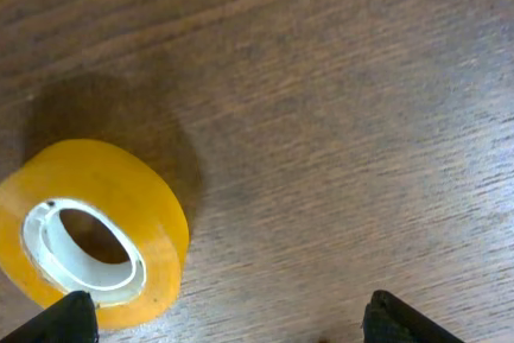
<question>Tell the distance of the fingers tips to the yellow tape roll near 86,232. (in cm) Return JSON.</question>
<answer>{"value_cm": 5.9}</answer>
